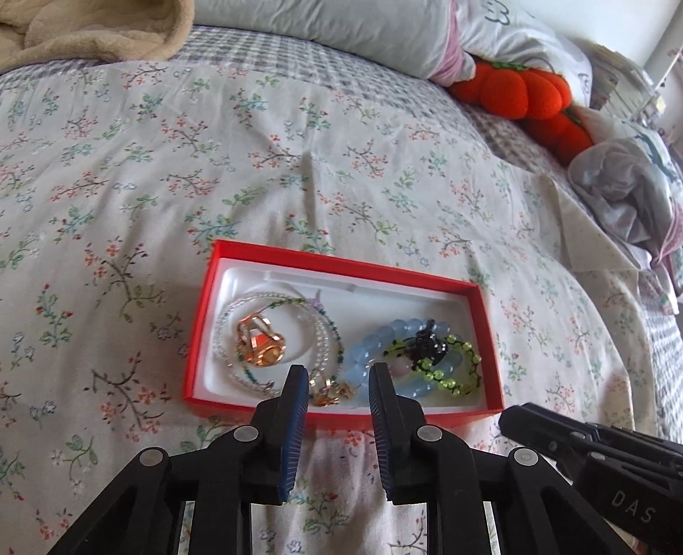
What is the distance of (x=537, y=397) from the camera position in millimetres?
247

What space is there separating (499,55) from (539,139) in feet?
0.79

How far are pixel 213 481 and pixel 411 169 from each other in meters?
0.39

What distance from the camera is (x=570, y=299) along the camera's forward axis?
1.100 ft

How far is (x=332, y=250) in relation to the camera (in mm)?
249

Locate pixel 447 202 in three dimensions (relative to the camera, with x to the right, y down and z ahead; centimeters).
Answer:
(13.7, -11.1, 38.0)

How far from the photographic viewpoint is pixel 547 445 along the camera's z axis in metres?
0.11

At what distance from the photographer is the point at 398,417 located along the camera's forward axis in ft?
0.26

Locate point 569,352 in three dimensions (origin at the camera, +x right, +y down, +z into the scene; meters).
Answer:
(0.270, 0.078, 0.293)

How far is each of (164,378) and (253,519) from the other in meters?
0.10

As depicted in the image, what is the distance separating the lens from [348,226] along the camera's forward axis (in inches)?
10.61

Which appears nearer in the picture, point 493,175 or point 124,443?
point 124,443

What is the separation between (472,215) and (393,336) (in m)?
0.28

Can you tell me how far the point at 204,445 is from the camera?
15.3 centimetres

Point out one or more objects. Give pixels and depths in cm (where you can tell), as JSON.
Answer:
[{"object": "blue bead bracelet", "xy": [372, 346]}, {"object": "red box", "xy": [478, 299], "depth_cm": 20.2}, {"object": "small gold earring", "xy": [327, 401], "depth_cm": 15.6}]

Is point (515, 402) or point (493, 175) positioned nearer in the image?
point (515, 402)

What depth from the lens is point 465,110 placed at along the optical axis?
57.9cm

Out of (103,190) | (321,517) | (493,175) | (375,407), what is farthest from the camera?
(493,175)
